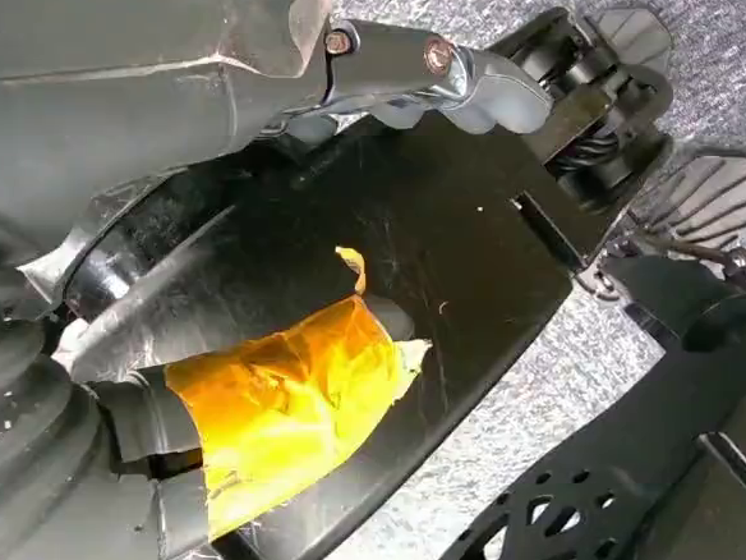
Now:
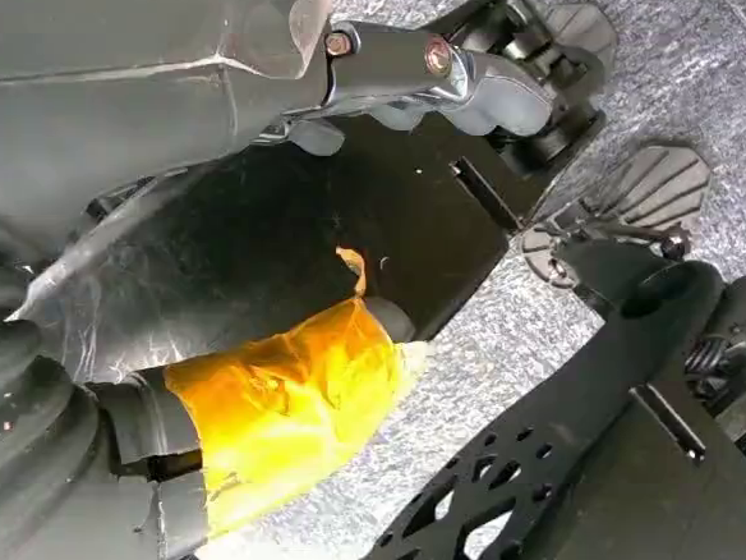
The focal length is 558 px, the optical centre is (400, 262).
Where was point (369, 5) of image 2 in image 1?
[412, 11]
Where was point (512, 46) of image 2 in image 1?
[576, 69]
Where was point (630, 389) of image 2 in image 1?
[699, 435]
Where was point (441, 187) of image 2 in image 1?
[501, 224]
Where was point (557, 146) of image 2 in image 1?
[621, 173]
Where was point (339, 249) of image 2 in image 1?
moved
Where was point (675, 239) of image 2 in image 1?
[739, 262]
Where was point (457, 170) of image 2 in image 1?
[519, 206]
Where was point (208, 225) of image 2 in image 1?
[264, 271]
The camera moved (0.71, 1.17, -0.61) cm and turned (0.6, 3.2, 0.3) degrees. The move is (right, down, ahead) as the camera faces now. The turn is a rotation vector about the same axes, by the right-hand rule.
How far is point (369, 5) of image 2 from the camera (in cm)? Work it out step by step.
In image 1: (412, 11)
Lens distortion: small
Without the rotation = (412, 11) rotated by (-0.6, -3.2, -0.3) degrees = (380, 18)
Parallax in y = 18 - 5 = 13 px
Pixels from centre = 18 - 262 = -244 px
Depth = (focal length * move down - pixels from centre * move ahead) / parallax = (558 * 1.17 - (-244) * (-0.61)) / 13 = (652.86 - 148.84) / 13 = 504.02 / 13 = 38.8 cm
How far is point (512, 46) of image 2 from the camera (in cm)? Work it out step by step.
In image 1: (576, 69)
Lens distortion: small
Without the rotation = (576, 69) rotated by (-0.6, -3.2, -0.3) degrees = (541, 78)
Parallax in y = 78 - 46 = 32 px
Pixels from centre = 78 - 262 = -184 px
Depth = (focal length * move down - pixels from centre * move ahead) / parallax = (558 * 1.17 - (-184) * (-0.61)) / 32 = (652.86 - 112.24) / 32 = 540.62 / 32 = 16.9 cm
